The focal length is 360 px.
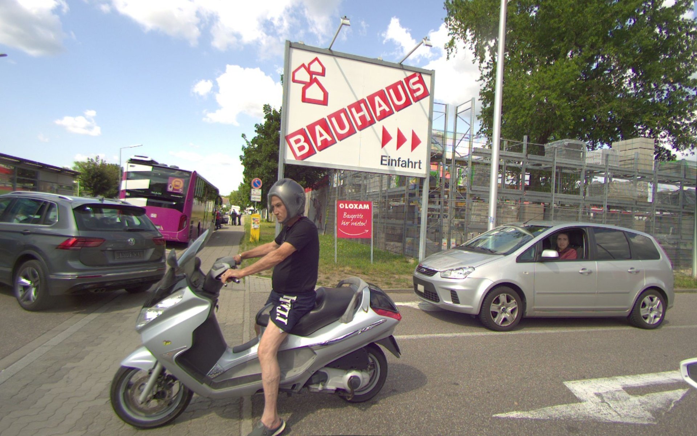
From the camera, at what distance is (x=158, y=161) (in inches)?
570

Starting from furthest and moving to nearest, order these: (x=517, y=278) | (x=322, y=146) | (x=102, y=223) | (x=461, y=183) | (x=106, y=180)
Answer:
(x=106, y=180)
(x=461, y=183)
(x=322, y=146)
(x=102, y=223)
(x=517, y=278)

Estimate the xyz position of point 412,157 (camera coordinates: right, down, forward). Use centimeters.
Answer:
(171, -169, 1006)

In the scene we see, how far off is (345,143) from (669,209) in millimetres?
17134

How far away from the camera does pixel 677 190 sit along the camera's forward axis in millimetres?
15392

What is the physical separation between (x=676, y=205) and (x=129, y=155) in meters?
22.7

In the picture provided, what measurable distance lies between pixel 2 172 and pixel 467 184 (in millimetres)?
38779

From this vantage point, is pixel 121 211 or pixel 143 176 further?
pixel 143 176

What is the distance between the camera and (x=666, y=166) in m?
16.1

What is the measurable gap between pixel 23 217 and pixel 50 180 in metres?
42.8

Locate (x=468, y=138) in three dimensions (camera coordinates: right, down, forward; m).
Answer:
(3.90, -2.62, 11.94)

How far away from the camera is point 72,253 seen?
489 cm

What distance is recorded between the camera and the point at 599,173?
1576 centimetres

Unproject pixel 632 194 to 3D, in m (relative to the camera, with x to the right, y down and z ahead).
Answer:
(11.69, -1.03, 14.85)

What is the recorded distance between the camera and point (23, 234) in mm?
5082

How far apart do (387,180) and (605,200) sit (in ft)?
28.6

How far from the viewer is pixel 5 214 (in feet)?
18.3

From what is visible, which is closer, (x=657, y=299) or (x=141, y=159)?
(x=657, y=299)

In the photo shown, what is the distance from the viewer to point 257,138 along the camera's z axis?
23219 millimetres

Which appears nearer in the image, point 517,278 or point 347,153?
point 517,278

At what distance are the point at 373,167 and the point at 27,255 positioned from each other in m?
7.21

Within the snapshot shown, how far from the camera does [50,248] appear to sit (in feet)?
16.5

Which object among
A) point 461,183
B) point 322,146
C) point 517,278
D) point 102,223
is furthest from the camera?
point 461,183
